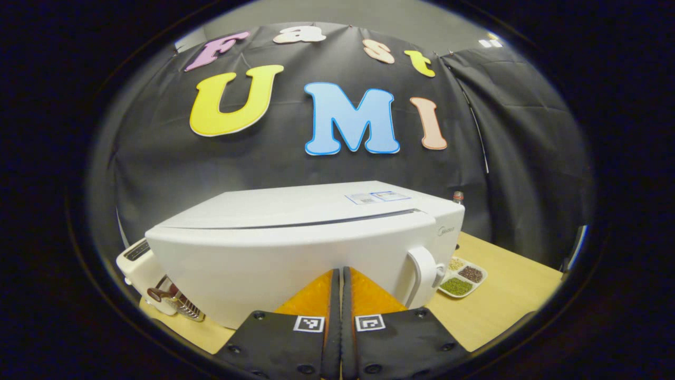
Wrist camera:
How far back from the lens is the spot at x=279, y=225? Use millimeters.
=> Maybe 153 millimeters.
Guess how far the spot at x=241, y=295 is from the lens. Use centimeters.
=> It's 12.7 centimeters away.
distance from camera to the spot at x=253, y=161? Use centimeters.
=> 45.8 centimeters or so.
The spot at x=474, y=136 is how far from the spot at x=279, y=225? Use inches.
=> The distance is about 46.6 inches.
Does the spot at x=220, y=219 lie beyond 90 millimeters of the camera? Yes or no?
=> yes
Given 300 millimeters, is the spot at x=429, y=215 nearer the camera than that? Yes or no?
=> yes
